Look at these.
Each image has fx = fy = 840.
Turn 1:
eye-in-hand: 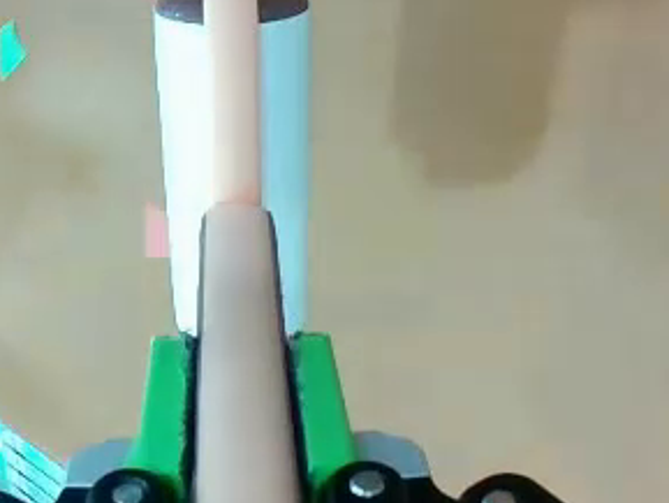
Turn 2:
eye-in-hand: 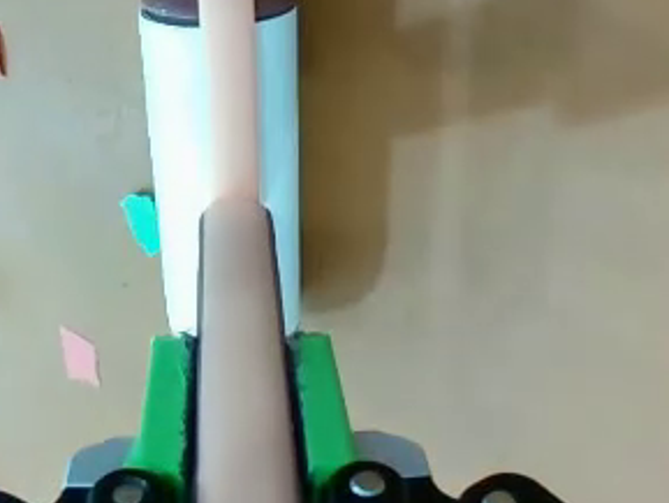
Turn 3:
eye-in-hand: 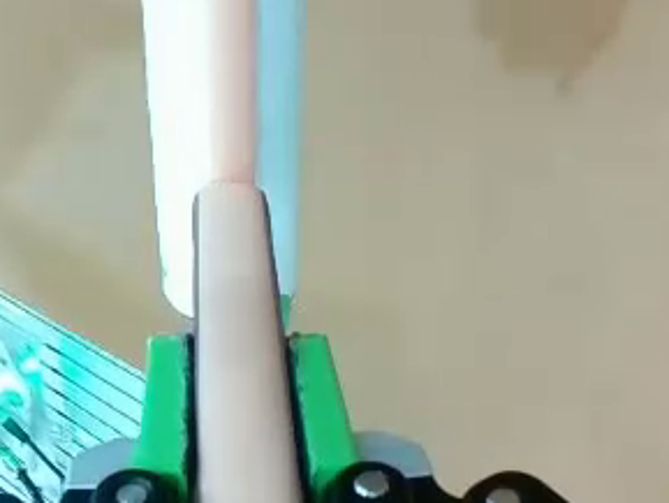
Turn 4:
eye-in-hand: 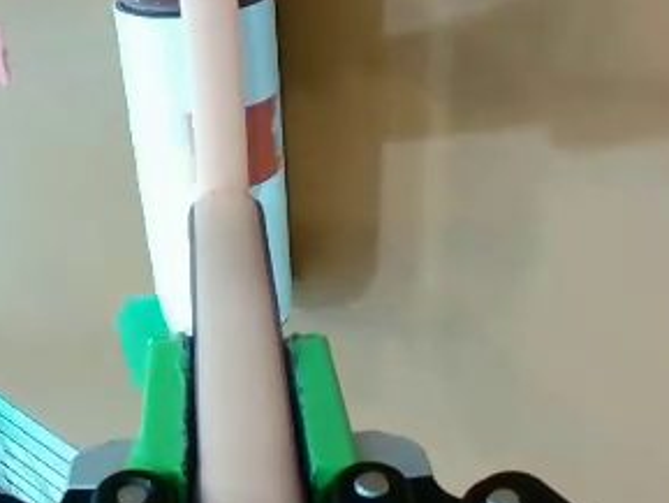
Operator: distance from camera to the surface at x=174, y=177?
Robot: The distance from the camera to the surface at x=174, y=177 is 8.5in.
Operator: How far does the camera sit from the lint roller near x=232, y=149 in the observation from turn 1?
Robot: The lint roller near x=232, y=149 in the observation from turn 1 is at a depth of 7.5in.
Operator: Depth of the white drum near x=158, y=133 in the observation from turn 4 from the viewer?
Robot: The range from the camera to the white drum near x=158, y=133 in the observation from turn 4 is 8.2in.
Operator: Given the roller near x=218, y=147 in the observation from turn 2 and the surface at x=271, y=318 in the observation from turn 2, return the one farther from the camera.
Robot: Looking at the roller near x=218, y=147 in the observation from turn 2 and the surface at x=271, y=318 in the observation from turn 2, the one further back is the roller near x=218, y=147 in the observation from turn 2.
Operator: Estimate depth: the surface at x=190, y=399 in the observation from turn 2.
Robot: The surface at x=190, y=399 in the observation from turn 2 has a depth from the camera of 5.8in.
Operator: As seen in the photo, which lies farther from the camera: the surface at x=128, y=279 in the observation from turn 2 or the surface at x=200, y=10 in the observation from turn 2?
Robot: Measured from the camera, the farther of the surface at x=128, y=279 in the observation from turn 2 and the surface at x=200, y=10 in the observation from turn 2 is the surface at x=128, y=279 in the observation from turn 2.
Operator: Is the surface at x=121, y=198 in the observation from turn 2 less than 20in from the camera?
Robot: Yes
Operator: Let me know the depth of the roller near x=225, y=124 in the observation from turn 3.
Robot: The camera is separated from the roller near x=225, y=124 in the observation from turn 3 by 7.6in.
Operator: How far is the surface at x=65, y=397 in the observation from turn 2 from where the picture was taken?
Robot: The surface at x=65, y=397 in the observation from turn 2 is at a depth of 16.2in.
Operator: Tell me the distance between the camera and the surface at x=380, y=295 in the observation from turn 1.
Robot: The surface at x=380, y=295 in the observation from turn 1 sits 13.8in from the camera.
